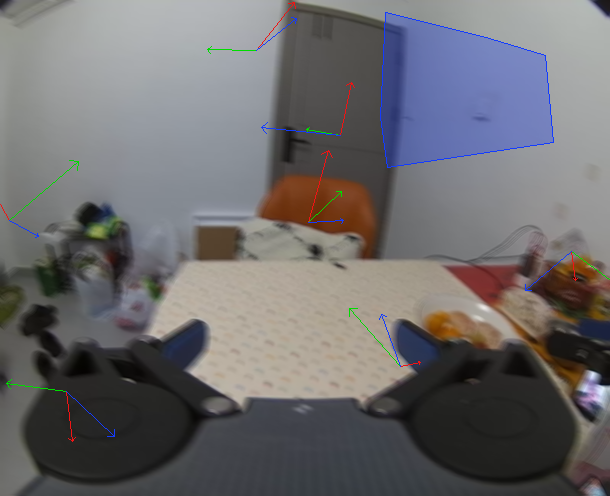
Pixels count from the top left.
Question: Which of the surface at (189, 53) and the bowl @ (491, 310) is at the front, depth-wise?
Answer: the bowl @ (491, 310)

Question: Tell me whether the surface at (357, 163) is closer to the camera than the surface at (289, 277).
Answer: no

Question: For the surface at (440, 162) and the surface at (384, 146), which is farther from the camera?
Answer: the surface at (384, 146)

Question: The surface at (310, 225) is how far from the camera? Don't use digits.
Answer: one hundred nineteen centimetres

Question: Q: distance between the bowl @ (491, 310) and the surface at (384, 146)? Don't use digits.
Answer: one hundred sixty-six centimetres

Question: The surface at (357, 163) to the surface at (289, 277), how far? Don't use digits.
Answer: one hundred forty-eight centimetres

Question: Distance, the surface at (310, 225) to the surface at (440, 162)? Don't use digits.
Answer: eighty-eight centimetres

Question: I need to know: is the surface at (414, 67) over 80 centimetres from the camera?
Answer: yes

